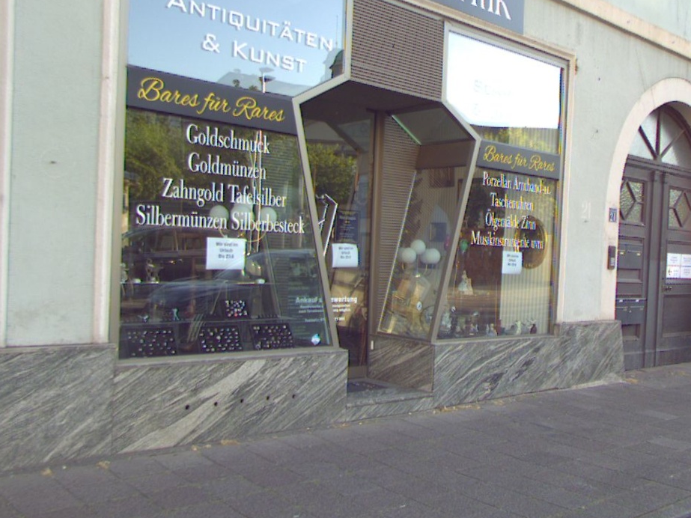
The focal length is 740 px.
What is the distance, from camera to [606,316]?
8.03 meters

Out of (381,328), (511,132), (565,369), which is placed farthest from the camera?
(511,132)

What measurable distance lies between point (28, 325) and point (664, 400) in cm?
571

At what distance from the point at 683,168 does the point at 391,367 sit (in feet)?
17.0

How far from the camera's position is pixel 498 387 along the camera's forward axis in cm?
682

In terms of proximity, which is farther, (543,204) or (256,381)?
(543,204)

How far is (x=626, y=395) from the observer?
7182 millimetres

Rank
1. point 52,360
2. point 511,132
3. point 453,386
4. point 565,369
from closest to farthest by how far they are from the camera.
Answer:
point 52,360 < point 453,386 < point 565,369 < point 511,132

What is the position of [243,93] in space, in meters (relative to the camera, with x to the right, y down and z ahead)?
(-0.69, -1.08, 5.13)

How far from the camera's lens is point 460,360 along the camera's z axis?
21.3 feet

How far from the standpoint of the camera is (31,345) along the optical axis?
14.1 feet

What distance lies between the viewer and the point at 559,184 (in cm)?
749

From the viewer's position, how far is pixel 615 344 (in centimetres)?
810

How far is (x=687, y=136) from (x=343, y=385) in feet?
21.2

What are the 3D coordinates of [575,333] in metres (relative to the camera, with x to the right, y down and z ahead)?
(2.37, 0.74, 7.52)

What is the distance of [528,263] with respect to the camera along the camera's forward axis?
7.82m

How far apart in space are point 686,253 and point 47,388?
829 cm

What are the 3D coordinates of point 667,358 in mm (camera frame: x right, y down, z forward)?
(4177, 1242, 9394)

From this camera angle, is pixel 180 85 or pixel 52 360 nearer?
pixel 52 360

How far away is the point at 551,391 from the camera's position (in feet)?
23.6

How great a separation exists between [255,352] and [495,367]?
2.57 m

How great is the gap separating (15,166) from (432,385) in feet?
12.1
